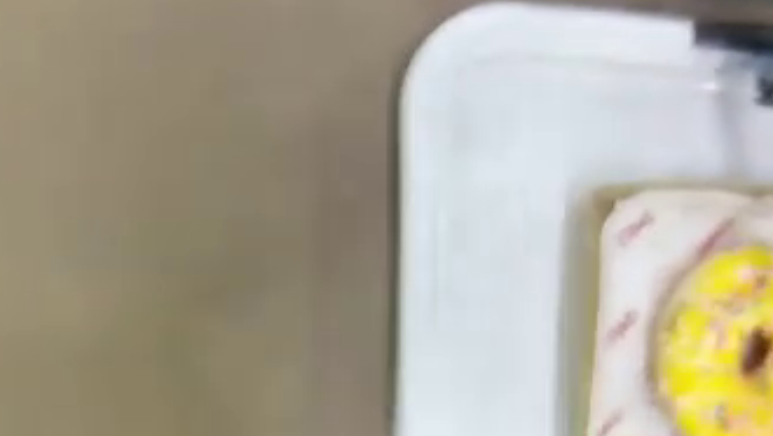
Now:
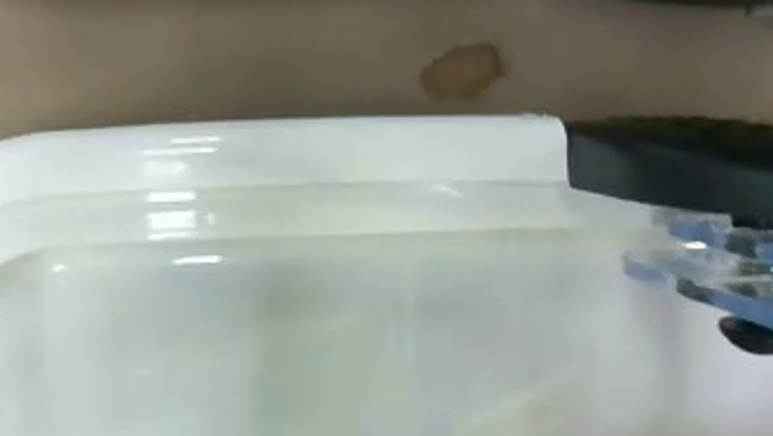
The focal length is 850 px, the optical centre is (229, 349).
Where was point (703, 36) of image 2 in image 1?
[738, 3]
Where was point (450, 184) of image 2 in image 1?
[650, 44]
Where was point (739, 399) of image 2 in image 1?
[764, 166]
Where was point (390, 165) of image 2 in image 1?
[629, 34]
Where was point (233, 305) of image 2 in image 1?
[559, 93]
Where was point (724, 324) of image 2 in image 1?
[756, 98]
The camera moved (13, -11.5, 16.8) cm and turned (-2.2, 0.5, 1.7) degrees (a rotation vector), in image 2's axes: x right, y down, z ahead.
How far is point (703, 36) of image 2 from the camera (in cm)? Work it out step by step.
Match in image 1: (738, 3)
Lens distortion: too large to triangulate
Depth by eye ≈ 14.8 cm
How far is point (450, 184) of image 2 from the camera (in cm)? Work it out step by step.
Match in image 1: (650, 44)
Lens distortion: too large to triangulate
Depth by eye ≈ 13.1 cm
